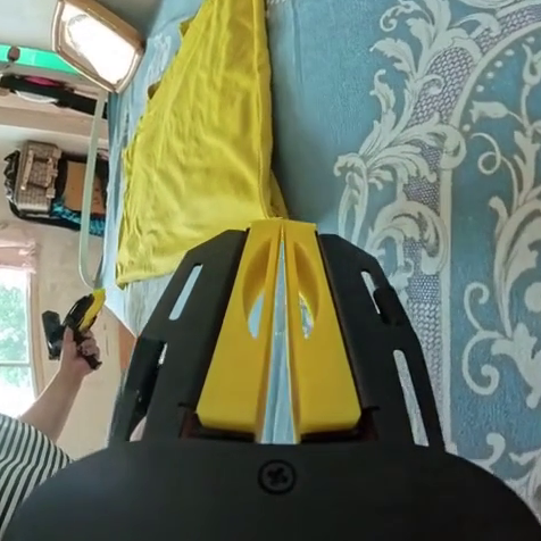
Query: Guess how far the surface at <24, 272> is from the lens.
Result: The surface at <24, 272> sits about 2.889m away.
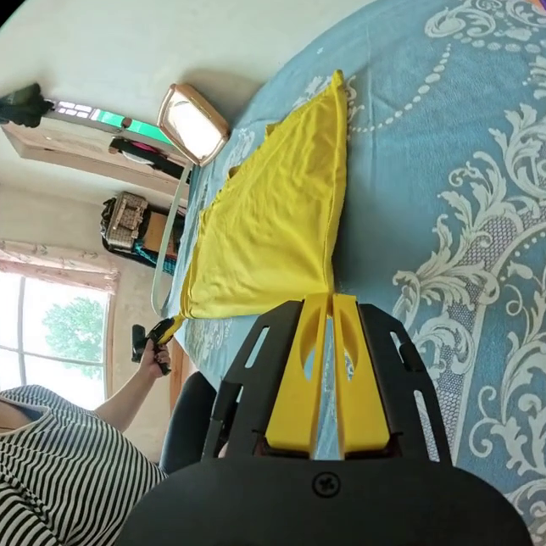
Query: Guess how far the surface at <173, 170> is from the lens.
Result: The surface at <173, 170> sits about 1.473m away.
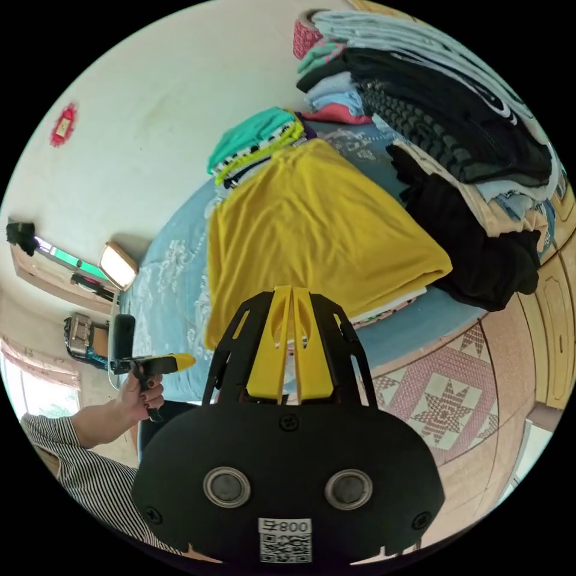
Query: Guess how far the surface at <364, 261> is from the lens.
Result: The surface at <364, 261> sits about 0.222m away.
